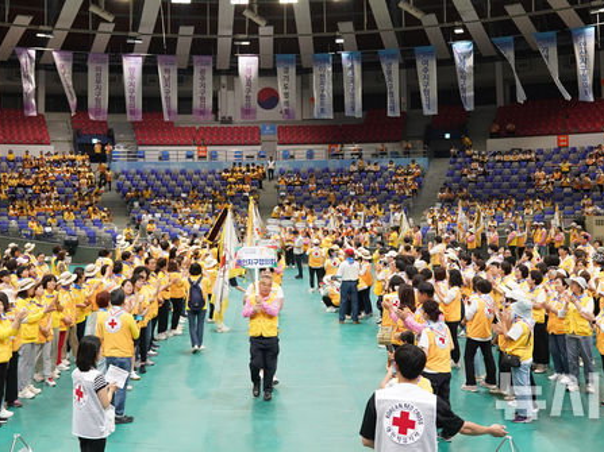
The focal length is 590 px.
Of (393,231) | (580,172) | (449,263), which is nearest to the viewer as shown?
(449,263)

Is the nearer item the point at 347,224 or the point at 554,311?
the point at 554,311

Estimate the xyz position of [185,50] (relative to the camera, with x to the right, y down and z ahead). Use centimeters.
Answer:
(-701, -1058, 3520)

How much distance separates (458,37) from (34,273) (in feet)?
103

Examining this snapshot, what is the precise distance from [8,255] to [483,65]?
3497 cm

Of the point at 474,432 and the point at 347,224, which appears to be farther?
the point at 347,224

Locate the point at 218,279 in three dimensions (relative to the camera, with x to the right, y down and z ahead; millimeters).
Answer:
(-1704, 1095, 11898)

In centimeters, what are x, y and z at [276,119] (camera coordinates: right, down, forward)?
(-186, -753, 4186)

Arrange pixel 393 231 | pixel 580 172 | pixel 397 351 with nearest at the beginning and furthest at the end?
pixel 397 351
pixel 393 231
pixel 580 172

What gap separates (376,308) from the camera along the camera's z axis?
15.6m

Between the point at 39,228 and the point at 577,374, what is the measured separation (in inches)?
896

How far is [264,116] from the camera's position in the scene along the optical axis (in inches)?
1646

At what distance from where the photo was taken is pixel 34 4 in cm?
3017

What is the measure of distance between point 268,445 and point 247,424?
2.37 feet

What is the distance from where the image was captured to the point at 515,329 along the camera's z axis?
7.32 metres

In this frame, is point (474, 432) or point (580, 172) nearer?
point (474, 432)

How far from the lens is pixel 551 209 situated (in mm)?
28369

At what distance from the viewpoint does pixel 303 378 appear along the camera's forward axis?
9.41 metres

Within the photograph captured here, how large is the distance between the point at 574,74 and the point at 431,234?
758 inches

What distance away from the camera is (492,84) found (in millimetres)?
40957

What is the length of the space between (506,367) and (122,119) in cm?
3783

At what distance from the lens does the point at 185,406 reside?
7.96m

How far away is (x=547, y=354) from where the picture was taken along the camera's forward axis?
989 centimetres
